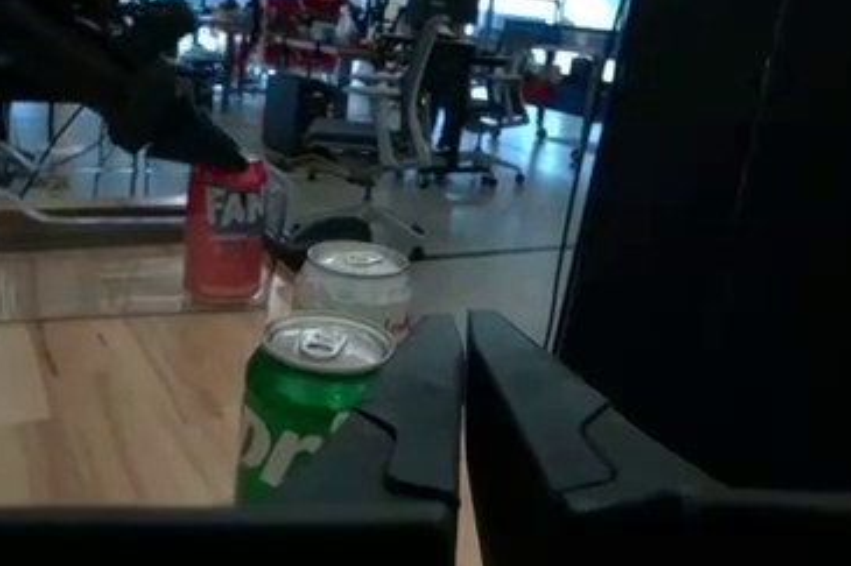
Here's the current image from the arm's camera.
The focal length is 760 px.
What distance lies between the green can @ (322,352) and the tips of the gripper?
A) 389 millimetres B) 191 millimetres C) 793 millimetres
B
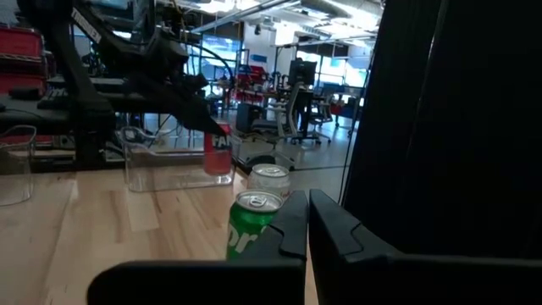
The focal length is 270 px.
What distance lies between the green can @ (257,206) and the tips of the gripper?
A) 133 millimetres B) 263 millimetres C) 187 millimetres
C
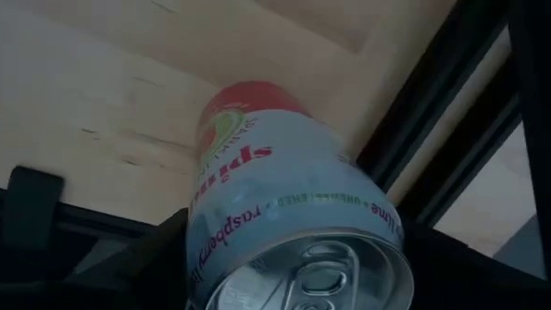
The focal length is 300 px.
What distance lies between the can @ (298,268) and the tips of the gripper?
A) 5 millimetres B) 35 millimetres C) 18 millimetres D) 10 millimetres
B
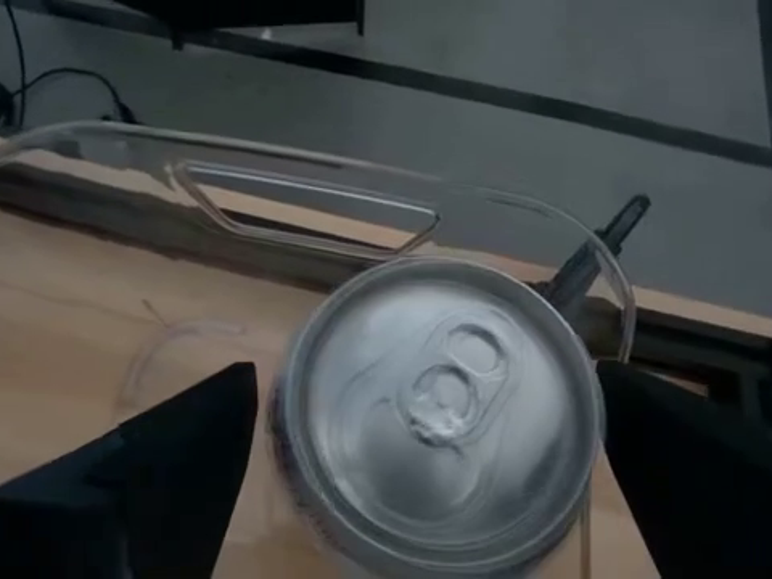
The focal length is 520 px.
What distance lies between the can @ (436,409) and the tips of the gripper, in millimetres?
15 millimetres
